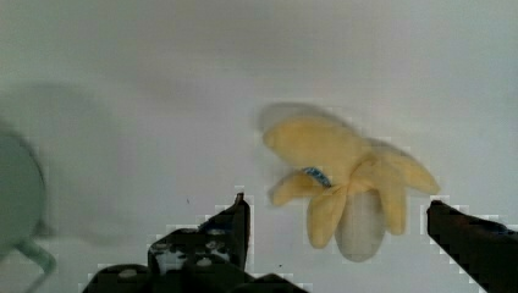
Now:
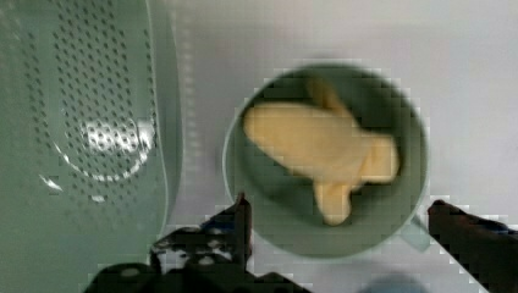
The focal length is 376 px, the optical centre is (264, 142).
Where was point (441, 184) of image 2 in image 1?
out of view
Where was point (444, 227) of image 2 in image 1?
on the gripper
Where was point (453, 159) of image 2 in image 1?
out of view
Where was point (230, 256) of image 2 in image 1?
on the gripper
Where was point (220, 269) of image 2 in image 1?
on the gripper
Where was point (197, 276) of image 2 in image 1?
on the gripper
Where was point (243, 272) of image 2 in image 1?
on the gripper
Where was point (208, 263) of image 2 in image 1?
on the gripper
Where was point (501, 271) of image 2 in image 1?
on the gripper
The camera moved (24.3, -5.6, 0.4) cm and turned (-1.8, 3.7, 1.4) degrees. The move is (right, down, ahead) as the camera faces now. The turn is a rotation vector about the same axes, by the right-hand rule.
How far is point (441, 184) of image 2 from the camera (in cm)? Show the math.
Match in image 1: out of view, so can't triangulate
Depth ≈ 30.6 cm
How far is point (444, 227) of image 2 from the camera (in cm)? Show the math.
Match in image 1: it moves with the camera, so can't triangulate
Depth ≈ 15.0 cm
